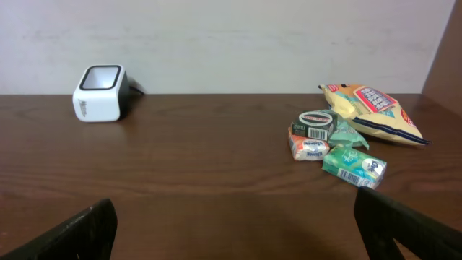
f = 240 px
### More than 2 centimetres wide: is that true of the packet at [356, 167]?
yep

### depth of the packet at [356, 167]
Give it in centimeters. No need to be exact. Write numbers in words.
thirty-three centimetres

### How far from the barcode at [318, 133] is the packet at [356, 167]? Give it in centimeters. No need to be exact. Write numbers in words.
eight centimetres

